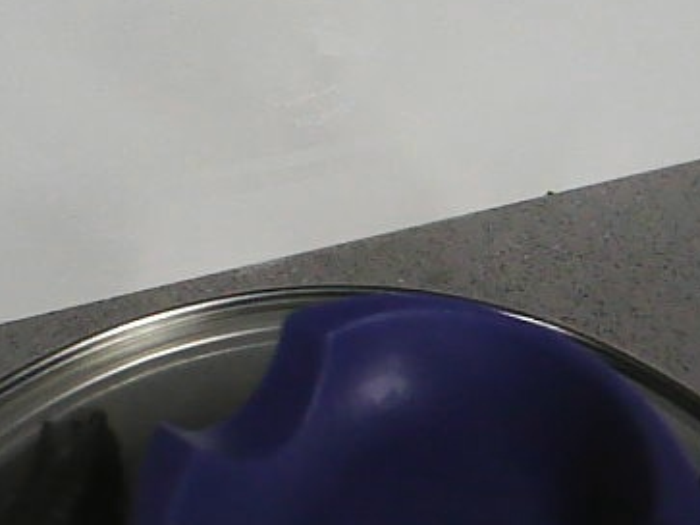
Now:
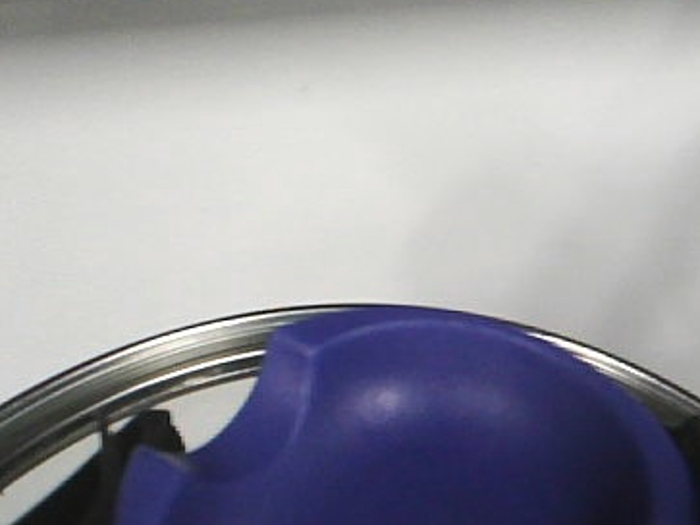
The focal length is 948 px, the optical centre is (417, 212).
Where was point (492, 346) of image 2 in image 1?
moved
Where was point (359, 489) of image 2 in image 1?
moved
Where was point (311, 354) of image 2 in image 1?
moved
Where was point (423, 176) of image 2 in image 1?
out of view
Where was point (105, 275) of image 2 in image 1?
out of view
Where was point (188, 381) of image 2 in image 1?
moved
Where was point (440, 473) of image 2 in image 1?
moved
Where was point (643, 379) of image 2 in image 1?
moved
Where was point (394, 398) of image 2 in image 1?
moved
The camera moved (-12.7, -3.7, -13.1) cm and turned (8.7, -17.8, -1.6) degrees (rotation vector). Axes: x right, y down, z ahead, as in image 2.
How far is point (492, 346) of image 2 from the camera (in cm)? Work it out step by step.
Match in image 1: it moved, so can't triangulate
Depth by eye: about 11.7 cm
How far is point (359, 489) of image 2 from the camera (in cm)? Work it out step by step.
Match in image 1: it moved, so can't triangulate
Depth by eye: about 10.6 cm
